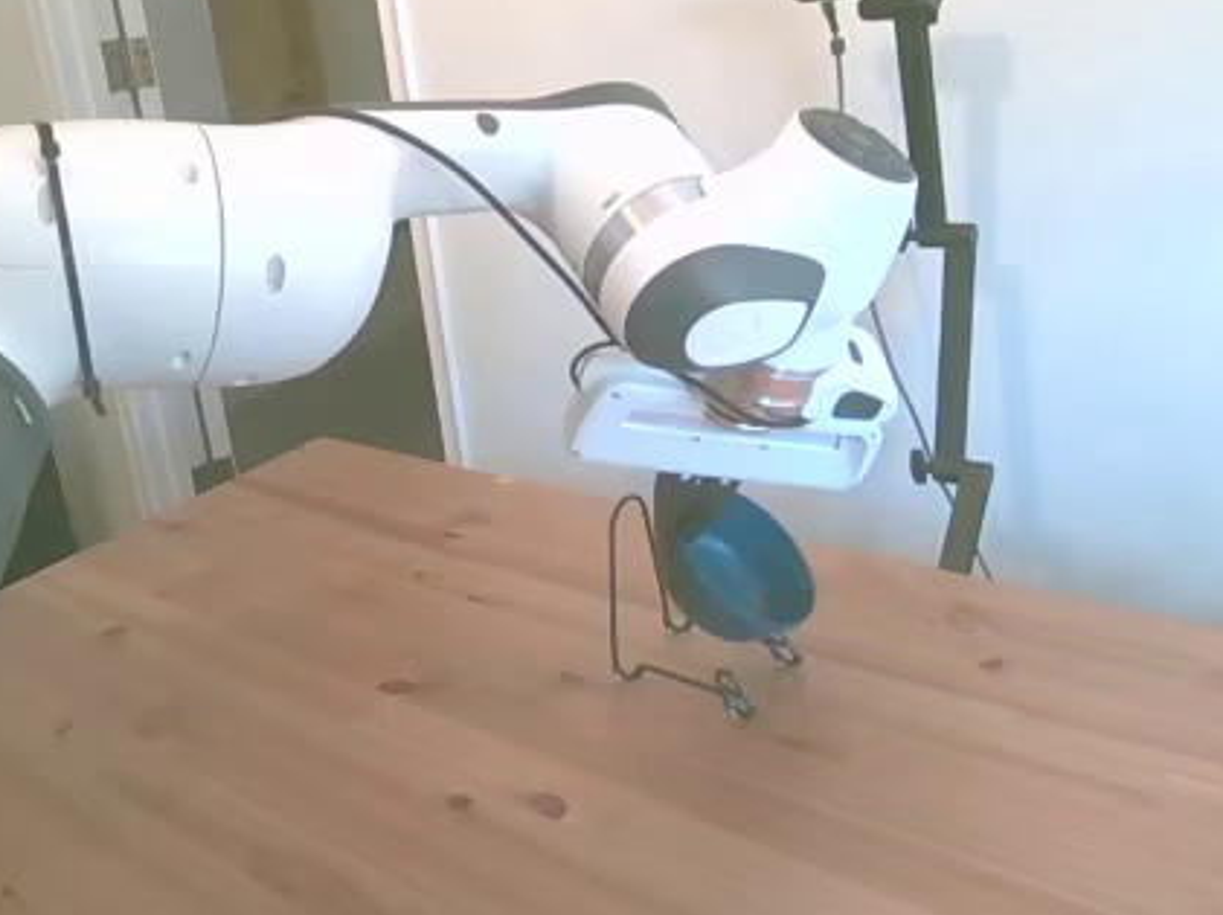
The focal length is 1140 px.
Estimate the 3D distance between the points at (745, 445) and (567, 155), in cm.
23.2
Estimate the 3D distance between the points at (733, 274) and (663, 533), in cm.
29.3
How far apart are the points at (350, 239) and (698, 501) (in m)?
0.398
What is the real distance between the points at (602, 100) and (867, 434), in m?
0.267
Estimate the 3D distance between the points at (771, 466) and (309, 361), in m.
0.375
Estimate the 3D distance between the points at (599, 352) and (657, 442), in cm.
7.6
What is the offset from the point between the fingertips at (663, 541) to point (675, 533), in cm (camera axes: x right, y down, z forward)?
0.4, -1.1, -2.4
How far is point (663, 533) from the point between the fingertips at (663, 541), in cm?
2.7
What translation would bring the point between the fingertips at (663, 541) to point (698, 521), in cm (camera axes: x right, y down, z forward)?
1.9, -2.0, -3.2
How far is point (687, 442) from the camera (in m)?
0.714
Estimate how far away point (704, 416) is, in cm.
70.2
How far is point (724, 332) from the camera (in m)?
0.564
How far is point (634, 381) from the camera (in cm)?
68.0
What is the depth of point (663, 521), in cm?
77.6
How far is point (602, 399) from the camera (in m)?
0.687
